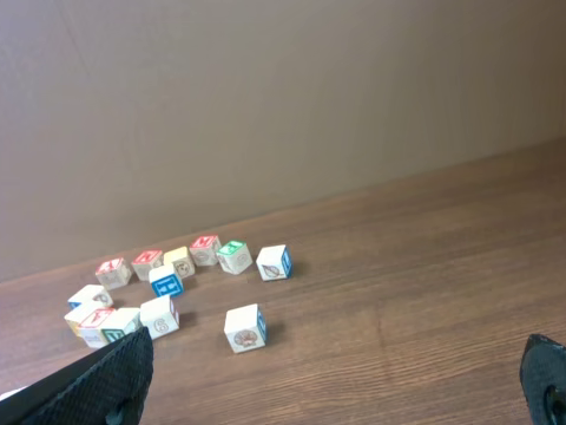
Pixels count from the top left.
To line up with the gripper, the pale cream cube at x=244, y=329 should be shifted sideways, as seen in the image, to the right.
The displacement taking the pale cream cube at x=244, y=329 to the blue-faced cube at x=166, y=282, expressed in the camera's left/right, up/down and forward/back, is 0.123 metres to the left, 0.021 metres up and 0.116 metres forward.
